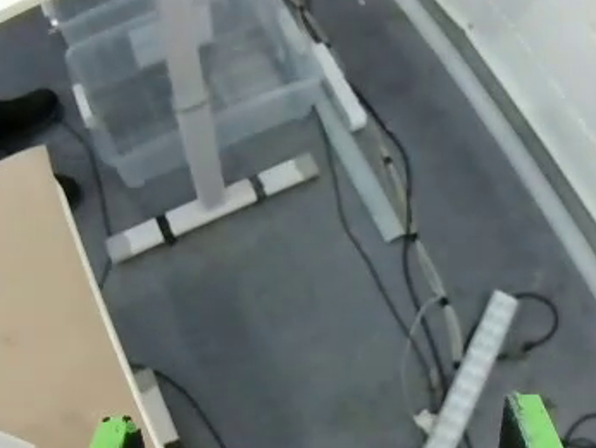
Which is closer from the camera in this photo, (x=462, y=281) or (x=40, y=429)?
(x=40, y=429)

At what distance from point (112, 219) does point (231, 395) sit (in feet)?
1.625

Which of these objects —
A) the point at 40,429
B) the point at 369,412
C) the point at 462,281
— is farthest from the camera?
the point at 462,281

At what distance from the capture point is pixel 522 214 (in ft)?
4.891

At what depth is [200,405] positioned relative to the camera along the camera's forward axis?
125.3cm

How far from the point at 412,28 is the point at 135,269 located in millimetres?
1012

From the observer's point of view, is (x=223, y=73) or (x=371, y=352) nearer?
(x=371, y=352)

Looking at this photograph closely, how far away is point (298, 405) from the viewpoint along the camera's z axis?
1261 millimetres

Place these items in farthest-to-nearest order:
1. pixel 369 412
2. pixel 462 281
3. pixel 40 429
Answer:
pixel 462 281 → pixel 369 412 → pixel 40 429

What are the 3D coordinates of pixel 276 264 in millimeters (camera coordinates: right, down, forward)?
(-49, 90, 1396)

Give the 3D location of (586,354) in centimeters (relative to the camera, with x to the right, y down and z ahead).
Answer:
(67.5, 29.7, 133.5)

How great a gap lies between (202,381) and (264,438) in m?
0.177

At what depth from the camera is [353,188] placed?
1.495m

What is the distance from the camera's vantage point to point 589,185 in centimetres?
127.6

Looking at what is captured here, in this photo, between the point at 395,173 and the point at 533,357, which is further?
the point at 395,173

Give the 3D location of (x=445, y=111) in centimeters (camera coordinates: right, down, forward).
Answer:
(38.5, -30.3, 161.1)

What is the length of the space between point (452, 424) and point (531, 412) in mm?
1216

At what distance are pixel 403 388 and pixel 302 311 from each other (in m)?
0.277

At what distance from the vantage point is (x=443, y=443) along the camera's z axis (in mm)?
1222

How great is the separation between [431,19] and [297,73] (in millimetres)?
399

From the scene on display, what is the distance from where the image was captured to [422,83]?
1650 mm

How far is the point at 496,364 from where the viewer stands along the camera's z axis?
131.3 centimetres

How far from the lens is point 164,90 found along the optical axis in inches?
59.71
